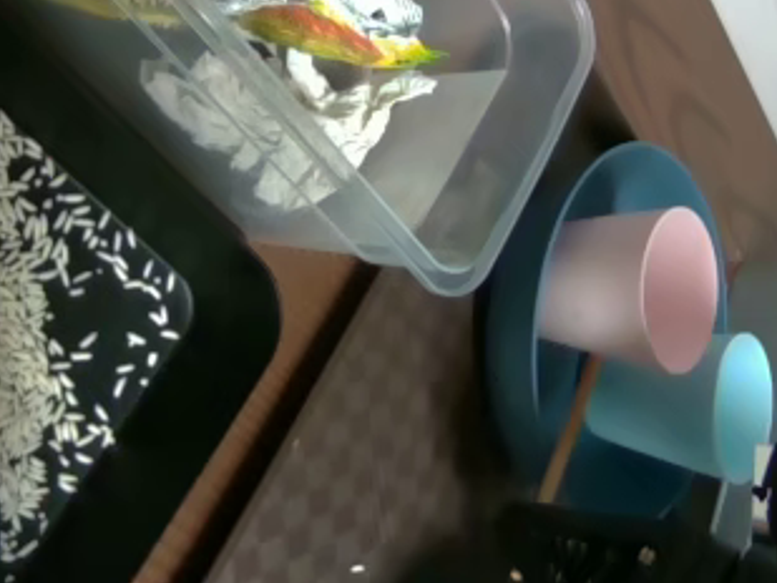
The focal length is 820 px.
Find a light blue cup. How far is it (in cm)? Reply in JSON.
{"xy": [690, 418], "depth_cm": 39.8}
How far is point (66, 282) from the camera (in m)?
0.264
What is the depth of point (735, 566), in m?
0.266
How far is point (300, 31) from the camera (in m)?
0.270
